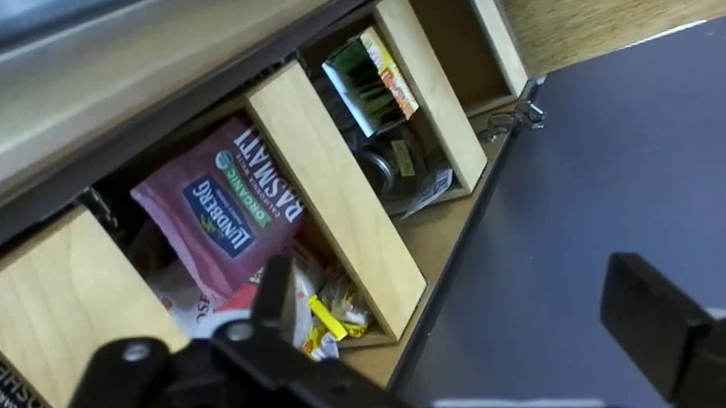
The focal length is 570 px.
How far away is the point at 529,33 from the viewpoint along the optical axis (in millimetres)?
1390

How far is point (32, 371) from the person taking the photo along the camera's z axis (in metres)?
0.346

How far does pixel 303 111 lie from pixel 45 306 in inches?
13.24

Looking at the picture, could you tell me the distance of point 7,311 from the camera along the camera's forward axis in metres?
0.342

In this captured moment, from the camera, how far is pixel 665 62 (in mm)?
1069

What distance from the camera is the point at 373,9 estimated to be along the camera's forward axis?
32.53 inches

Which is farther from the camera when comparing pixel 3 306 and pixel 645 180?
pixel 645 180

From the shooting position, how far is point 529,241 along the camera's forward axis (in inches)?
29.32

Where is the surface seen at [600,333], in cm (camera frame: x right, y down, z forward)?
(22.3, 12.2, 55.0)

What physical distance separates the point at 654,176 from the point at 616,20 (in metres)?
0.696

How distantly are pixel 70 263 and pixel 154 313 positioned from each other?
73 mm

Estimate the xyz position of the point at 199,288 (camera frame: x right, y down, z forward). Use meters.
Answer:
(-0.156, 0.080, 0.538)

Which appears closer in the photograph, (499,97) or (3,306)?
(3,306)

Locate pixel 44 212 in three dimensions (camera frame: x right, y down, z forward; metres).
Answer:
(-0.207, 0.006, 0.365)

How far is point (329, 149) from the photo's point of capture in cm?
64.1

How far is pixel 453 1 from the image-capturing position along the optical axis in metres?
1.190

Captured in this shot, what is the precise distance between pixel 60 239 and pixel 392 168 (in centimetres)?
61.0

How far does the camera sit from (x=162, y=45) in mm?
364

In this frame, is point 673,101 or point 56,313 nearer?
point 56,313

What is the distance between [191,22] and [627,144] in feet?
2.270

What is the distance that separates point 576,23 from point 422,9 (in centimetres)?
37.4

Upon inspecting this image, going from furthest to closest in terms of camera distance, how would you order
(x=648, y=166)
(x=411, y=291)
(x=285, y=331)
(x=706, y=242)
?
(x=648, y=166), (x=411, y=291), (x=706, y=242), (x=285, y=331)

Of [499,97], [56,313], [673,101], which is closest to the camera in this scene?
[56,313]
